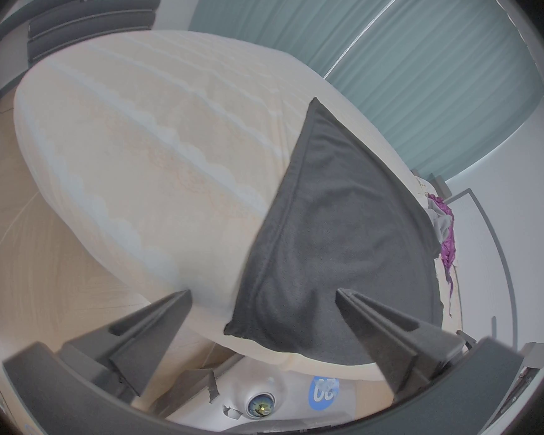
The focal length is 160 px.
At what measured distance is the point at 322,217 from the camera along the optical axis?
15.5cm

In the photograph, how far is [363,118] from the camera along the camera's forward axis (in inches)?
32.05

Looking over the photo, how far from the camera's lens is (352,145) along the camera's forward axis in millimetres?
312

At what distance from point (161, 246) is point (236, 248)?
46 mm

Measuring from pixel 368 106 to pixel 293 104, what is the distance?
4.825ft

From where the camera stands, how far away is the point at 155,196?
8.7 cm

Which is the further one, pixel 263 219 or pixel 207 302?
pixel 263 219

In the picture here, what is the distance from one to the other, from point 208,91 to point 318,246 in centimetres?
21.2

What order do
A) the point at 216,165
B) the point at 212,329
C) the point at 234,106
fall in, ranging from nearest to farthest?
1. the point at 212,329
2. the point at 216,165
3. the point at 234,106

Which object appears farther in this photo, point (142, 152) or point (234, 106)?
point (234, 106)

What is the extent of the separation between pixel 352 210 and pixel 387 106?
164.5 centimetres

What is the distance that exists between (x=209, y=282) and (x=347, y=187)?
196mm

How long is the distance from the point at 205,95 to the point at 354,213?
224mm

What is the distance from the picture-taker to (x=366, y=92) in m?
1.097

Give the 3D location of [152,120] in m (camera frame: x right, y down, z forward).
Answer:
(-0.099, -0.082, 0.102)

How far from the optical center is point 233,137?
0.141 m

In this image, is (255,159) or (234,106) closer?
(255,159)

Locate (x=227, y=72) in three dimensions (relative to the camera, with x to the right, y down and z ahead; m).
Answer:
(-0.071, -0.238, 0.204)

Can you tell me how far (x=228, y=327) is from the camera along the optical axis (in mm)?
87

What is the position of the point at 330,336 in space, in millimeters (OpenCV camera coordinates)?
(48, 96, 110)

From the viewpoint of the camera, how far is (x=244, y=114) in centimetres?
16.8

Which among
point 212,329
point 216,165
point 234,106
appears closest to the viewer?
point 212,329

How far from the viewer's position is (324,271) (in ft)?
0.424
